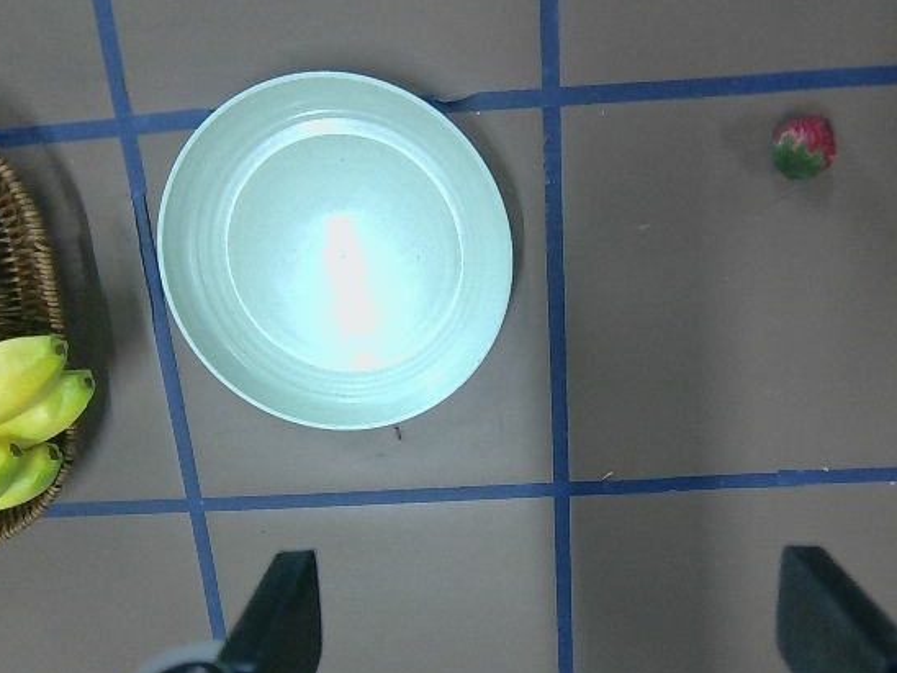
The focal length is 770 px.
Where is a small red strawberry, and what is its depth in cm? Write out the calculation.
Location: (804, 143)
Edges: (773, 154), (834, 142)
Apparent span = √((834 - 773)² + (154 - 142)²) = 62 px
Physical span ≈ 3.1 cm
Depth = focal length · physical span / apparent span = 770 · 3.1 / 62 = 38.5 cm
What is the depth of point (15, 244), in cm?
43.5
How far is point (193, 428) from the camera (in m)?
0.482
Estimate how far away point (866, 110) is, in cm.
41.7
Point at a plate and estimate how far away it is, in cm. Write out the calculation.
Location: (336, 241)
Edges: (334, 72), (334, 428)
Apparent span = 428 - 72 = 356 px
Physical span ≈ 19.6 cm
Depth = focal length · physical span / apparent span = 770 · 19.6 / 356 = 42.4 cm
